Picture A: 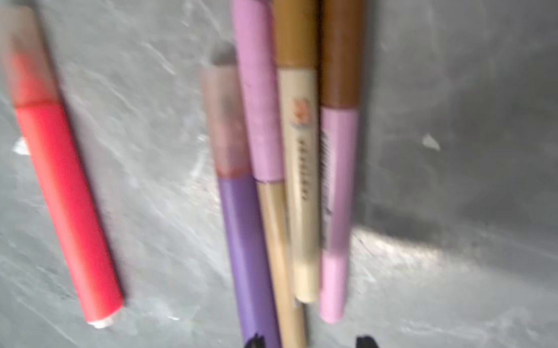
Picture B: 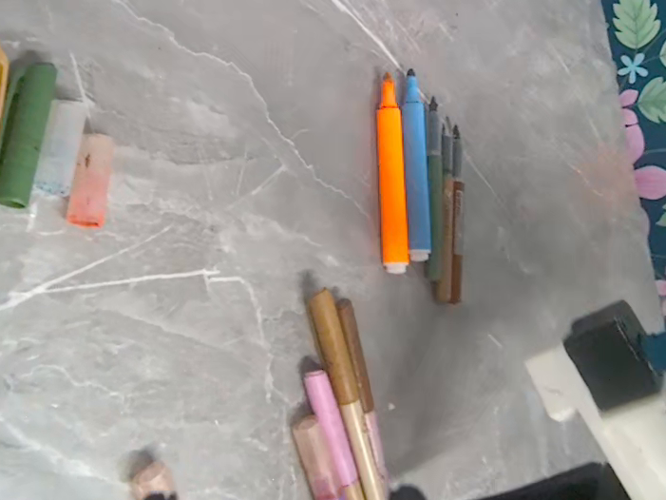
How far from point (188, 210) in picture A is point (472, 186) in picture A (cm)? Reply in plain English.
11.1 cm
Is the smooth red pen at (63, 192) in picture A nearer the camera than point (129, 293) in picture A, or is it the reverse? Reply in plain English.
The smooth red pen at (63, 192) in picture A is closer.
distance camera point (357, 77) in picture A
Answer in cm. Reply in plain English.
Approximately 10.3 cm.
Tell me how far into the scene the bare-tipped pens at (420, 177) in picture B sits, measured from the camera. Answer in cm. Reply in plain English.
Roughly 42.1 cm from the viewpoint.
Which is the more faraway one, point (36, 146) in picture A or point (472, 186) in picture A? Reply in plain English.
Point (36, 146) in picture A is more distant.
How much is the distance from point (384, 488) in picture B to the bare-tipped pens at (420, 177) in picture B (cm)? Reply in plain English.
Close to 17.6 cm.
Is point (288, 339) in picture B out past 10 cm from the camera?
yes
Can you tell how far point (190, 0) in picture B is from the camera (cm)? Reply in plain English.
About 31.9 cm from the camera.
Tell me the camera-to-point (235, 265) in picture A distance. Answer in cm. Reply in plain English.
13.4 cm or so.
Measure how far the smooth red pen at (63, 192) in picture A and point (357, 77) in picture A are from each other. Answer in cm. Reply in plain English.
Around 12.9 cm.
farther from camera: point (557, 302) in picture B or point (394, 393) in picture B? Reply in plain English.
Looks like point (557, 302) in picture B.
